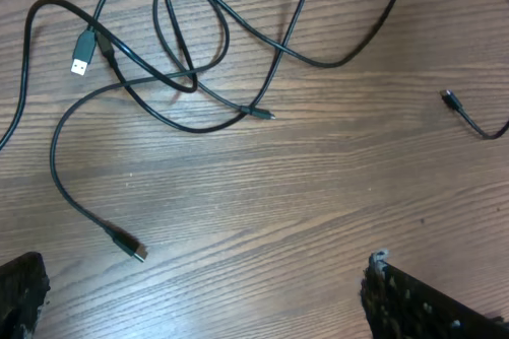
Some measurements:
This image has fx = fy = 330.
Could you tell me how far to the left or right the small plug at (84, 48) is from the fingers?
Left: 4.6 inches
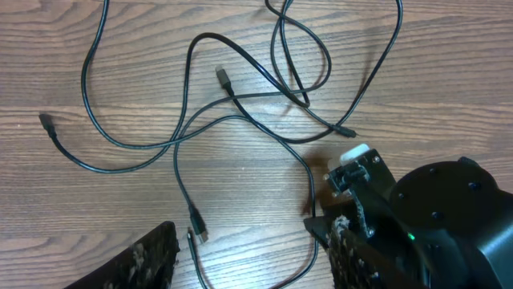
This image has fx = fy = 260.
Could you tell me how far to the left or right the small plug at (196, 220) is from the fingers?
Left: 3.0 inches
